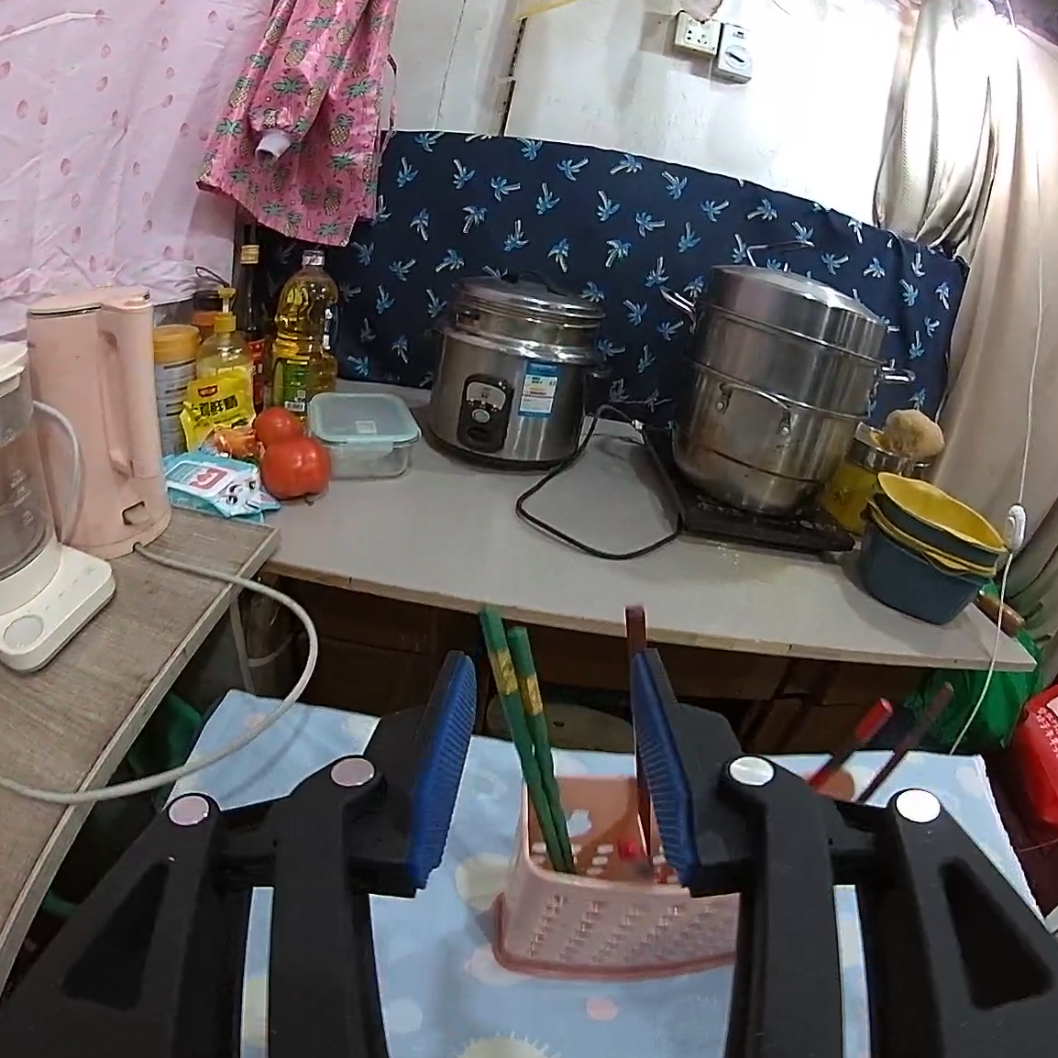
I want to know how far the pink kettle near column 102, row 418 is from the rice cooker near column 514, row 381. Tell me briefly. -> About 0.520 metres, straight-line.
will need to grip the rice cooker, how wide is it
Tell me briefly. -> About 0.221 metres, judging by the image.
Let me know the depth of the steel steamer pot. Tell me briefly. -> Somewhere near 0.663 metres.
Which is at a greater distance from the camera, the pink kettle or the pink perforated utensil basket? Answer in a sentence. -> The pink kettle is farther.
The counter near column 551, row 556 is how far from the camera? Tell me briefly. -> Roughly 0.644 metres.
